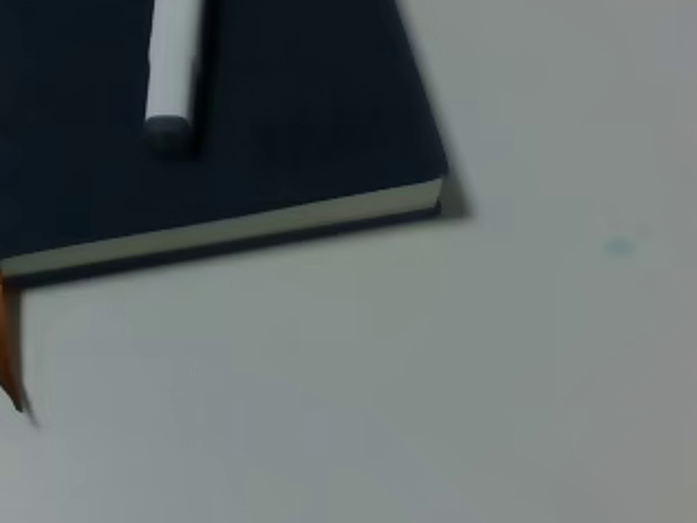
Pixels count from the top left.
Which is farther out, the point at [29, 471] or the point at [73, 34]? the point at [73, 34]
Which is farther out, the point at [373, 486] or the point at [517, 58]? the point at [517, 58]
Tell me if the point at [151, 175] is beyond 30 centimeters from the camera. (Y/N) Y
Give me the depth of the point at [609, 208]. approximately 41.5 centimeters
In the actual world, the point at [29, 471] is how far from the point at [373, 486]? approximately 9.4 centimeters
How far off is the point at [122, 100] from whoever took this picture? approximately 41.0 centimeters
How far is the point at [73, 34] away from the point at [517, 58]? approximately 14.4 centimeters
